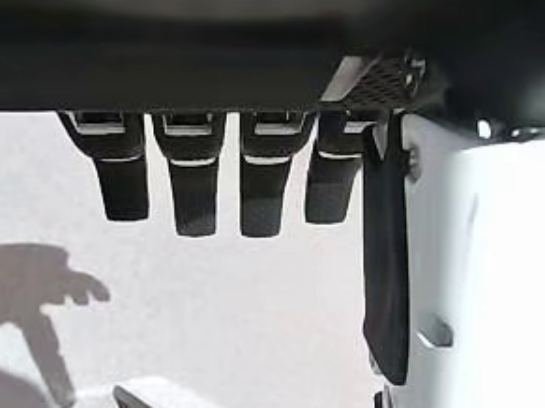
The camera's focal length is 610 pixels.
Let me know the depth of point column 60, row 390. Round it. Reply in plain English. Close to 55 centimetres.
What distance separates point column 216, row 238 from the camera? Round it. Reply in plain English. I'd estimate 68 centimetres.
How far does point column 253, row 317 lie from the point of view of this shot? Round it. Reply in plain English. 69 centimetres or so.
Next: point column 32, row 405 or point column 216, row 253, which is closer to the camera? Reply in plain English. Point column 32, row 405 sits closer.
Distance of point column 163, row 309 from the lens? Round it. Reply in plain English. The depth is 63 centimetres.
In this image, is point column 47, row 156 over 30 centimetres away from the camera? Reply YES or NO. YES
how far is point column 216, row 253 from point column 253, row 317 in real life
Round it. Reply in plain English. approx 9 centimetres
